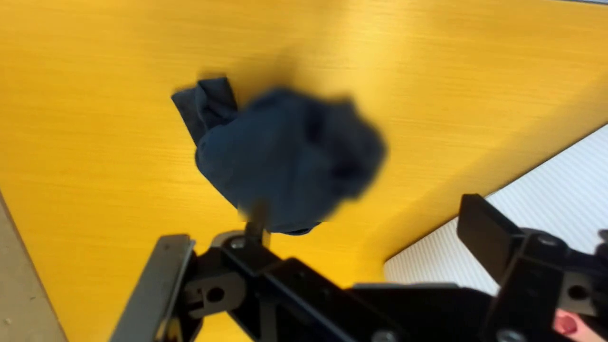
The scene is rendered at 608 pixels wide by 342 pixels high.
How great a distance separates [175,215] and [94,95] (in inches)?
7.14

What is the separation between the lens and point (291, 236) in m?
0.493

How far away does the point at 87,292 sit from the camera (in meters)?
0.572

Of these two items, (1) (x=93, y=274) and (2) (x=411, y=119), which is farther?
(1) (x=93, y=274)

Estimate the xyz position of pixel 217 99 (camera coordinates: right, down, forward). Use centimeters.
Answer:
(-9.2, -7.6, 37.3)

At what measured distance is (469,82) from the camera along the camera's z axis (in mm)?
365

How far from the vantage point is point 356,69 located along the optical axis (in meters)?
0.360

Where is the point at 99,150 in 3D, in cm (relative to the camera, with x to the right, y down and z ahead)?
(-24.7, -2.5, 42.2)

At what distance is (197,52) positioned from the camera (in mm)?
355

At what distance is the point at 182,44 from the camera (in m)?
0.351

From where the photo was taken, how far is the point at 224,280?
10.6 cm

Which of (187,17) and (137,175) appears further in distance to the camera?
(137,175)

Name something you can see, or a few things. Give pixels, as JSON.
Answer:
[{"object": "cloth", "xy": [285, 156]}]

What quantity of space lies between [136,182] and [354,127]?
0.937 feet

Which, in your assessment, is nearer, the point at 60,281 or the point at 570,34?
the point at 570,34

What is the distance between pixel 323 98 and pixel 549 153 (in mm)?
276

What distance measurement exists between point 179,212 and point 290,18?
0.291 metres

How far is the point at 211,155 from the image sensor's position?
317mm
